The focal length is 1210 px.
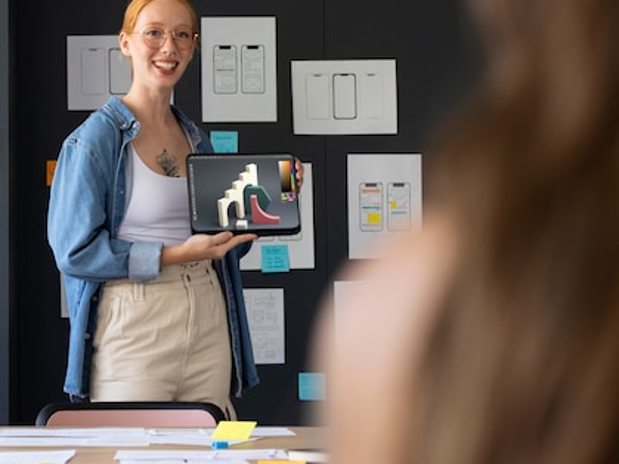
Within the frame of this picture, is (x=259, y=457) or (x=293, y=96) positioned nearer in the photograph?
(x=259, y=457)

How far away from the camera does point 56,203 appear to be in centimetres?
348

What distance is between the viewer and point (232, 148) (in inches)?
191

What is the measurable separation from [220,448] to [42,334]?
268 cm

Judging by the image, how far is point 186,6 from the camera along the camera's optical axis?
3.59 meters

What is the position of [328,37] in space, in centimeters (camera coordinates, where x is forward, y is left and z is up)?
(492, -8, 79)

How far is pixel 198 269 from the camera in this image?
3.49m

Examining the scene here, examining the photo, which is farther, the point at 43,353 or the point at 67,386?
the point at 43,353

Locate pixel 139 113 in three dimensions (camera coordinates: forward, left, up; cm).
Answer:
(360, 51, 36)

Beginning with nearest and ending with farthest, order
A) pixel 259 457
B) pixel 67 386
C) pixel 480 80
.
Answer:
pixel 480 80, pixel 259 457, pixel 67 386

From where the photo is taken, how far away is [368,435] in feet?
1.49

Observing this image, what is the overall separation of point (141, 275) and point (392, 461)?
2.92m

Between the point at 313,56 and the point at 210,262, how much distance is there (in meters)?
1.60

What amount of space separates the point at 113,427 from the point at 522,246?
2309 mm

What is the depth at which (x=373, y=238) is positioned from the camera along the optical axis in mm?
4912

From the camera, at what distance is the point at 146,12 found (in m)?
3.55

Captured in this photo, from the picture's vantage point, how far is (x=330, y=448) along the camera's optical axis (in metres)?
0.49

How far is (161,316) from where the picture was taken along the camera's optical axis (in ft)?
11.2

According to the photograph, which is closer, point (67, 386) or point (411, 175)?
point (67, 386)

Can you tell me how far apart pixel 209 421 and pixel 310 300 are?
204 cm

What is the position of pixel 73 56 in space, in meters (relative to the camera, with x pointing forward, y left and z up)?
(4.81, 0.95, 0.70)

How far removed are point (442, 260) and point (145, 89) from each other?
323 centimetres

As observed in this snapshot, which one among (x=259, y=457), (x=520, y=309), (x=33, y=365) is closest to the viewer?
(x=520, y=309)
